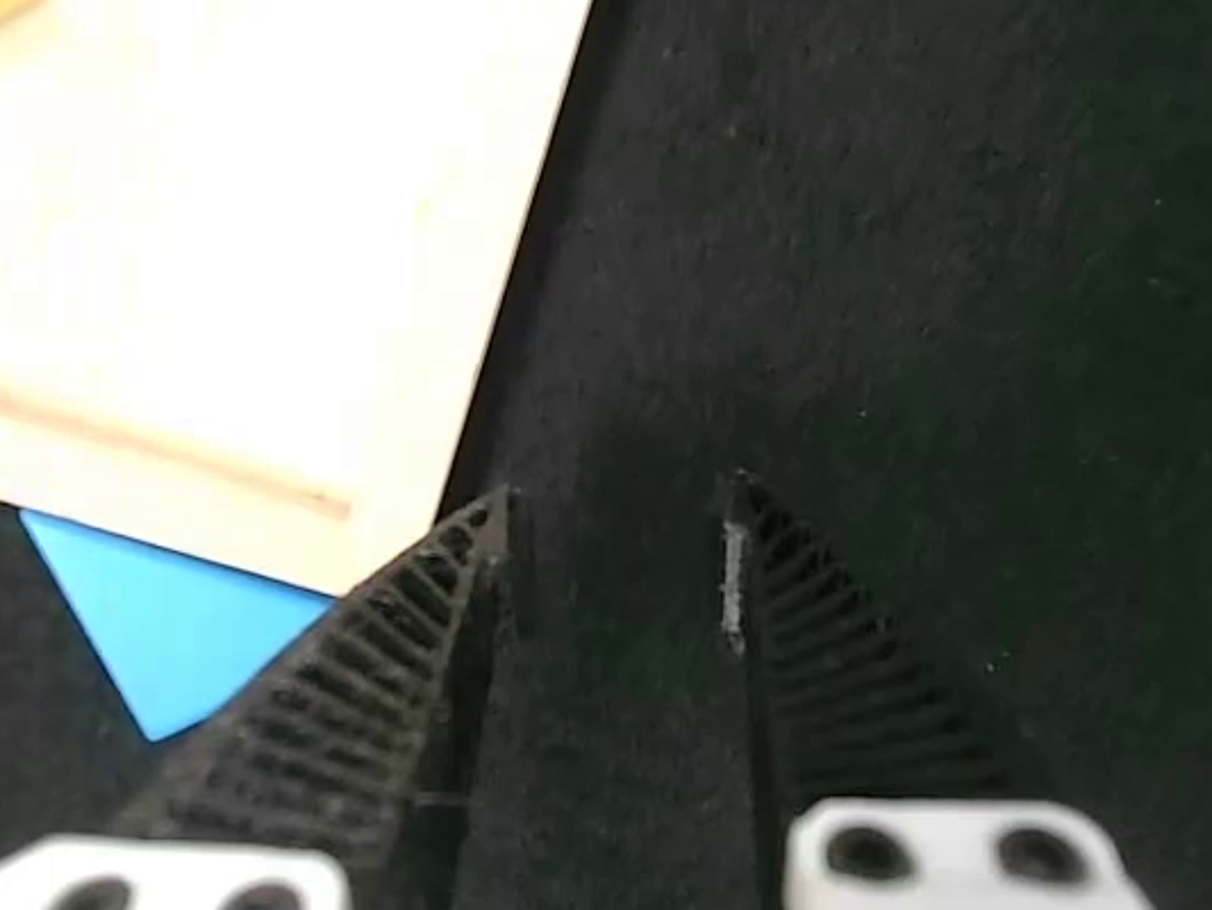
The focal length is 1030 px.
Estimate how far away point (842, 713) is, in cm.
9.2
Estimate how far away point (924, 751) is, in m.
0.087
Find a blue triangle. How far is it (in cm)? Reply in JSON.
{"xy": [176, 626], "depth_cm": 13.8}
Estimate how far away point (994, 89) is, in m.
0.140
